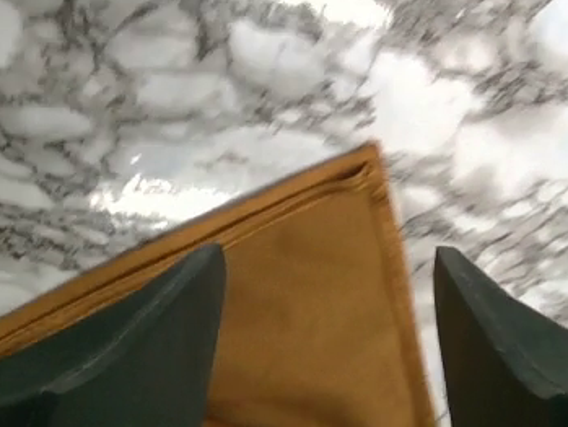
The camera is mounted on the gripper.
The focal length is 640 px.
Q: the depth at the spot at pixel (383, 44)?
A: 23.5 centimetres.
Q: How much farther than the spot at pixel (116, 416) is the spot at pixel (353, 191) from the camera?
A: I'd say 16.7 centimetres.
Q: Could you work out the distance between the spot at pixel (353, 191) and the spot at pixel (116, 416)?
A: Around 17.8 centimetres, point to point.
Q: what is distance of the spot at pixel (56, 224) to the camera
A: Its depth is about 20.5 centimetres.
Q: The spot at pixel (176, 287) from the spot at pixel (311, 22), distance?
A: Somewhere around 13.1 centimetres.
